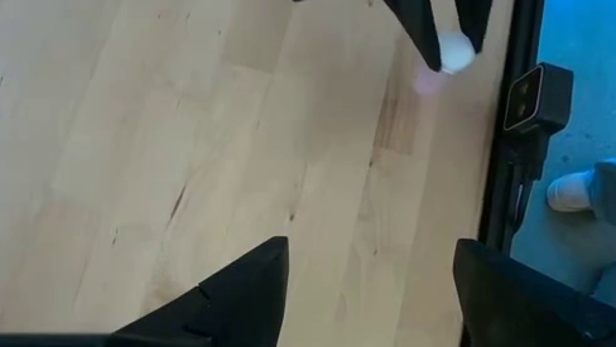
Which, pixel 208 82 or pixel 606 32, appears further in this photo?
pixel 606 32

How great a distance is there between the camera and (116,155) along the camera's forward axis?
0.331 metres

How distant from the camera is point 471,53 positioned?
0.867 ft

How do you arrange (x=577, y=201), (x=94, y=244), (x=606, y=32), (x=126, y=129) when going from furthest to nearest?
1. (x=606, y=32)
2. (x=577, y=201)
3. (x=126, y=129)
4. (x=94, y=244)

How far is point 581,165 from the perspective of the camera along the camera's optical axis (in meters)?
1.197

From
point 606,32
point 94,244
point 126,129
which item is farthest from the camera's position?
point 606,32

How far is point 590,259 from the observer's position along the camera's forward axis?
3.676ft

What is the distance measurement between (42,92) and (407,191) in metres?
0.304

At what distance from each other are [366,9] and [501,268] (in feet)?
1.068

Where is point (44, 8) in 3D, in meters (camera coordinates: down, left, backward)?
(-0.139, 0.220, -0.361)

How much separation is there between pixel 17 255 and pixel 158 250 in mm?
104

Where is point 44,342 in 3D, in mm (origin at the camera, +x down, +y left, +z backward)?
(15, 23, -37)

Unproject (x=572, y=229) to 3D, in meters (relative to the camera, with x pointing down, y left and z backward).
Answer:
(0.164, -0.783, -1.145)

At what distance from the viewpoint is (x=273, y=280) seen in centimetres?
9.1

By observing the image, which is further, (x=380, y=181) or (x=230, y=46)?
(x=230, y=46)

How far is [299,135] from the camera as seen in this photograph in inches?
13.17

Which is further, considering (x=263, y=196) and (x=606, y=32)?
(x=606, y=32)

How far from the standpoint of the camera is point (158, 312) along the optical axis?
68 millimetres

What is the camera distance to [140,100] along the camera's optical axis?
342mm

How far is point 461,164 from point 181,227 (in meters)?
0.229

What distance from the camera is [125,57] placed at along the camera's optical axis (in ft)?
1.149

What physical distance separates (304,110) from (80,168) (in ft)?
0.596

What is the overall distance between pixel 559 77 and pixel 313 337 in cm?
26.3
